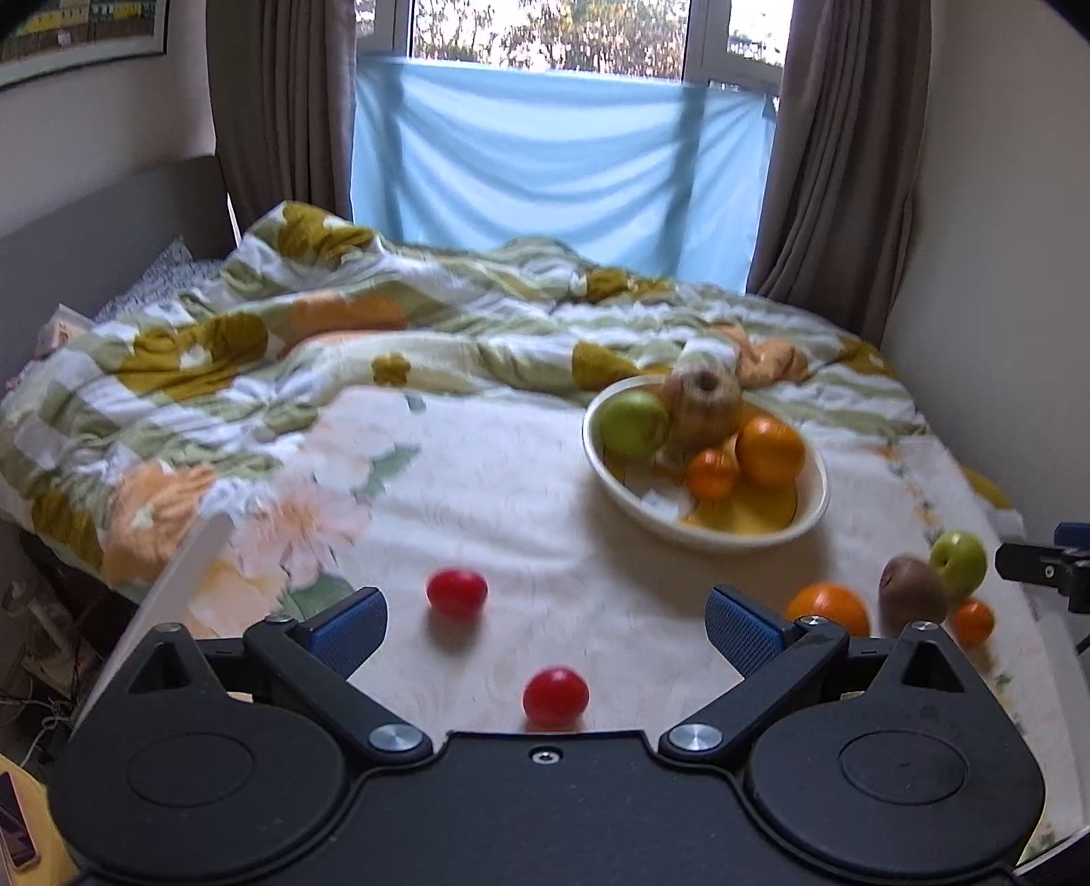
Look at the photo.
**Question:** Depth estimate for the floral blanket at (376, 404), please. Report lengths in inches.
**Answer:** 17.3 in

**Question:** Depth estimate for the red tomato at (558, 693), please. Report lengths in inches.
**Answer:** 9.0 in

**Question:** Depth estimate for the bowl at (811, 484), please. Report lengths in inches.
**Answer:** 14.2 in

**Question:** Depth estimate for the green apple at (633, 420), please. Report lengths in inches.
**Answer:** 14.5 in

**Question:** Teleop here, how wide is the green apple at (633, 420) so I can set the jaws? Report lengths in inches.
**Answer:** 2.2 in

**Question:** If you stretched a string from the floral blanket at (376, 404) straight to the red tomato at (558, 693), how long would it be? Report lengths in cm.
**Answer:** 31.3 cm

